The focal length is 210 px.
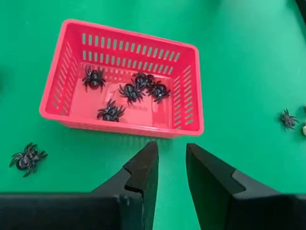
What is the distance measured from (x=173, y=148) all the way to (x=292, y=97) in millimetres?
239

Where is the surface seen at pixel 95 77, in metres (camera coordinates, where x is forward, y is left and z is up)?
(0.256, 0.071, 0.046)

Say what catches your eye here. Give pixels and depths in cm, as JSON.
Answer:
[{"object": "red tray", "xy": [62, 89], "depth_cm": 21.3}]

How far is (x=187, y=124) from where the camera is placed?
0.232 m

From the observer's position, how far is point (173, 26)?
1.096 feet

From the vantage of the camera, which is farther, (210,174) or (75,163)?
(75,163)

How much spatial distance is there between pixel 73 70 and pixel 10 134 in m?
0.094

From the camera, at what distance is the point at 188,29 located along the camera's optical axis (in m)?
0.342

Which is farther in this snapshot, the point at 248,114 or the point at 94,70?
the point at 248,114

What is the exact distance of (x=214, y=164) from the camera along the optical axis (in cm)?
7.7

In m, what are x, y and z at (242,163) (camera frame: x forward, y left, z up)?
(0.268, -0.117, -0.064)

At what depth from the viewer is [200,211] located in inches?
3.23

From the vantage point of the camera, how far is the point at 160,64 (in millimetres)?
269

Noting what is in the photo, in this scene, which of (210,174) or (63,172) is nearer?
(210,174)

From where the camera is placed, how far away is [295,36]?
41.7 cm

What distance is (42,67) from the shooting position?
0.250m

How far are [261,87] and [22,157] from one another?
34.4 centimetres

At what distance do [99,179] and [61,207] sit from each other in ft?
0.639
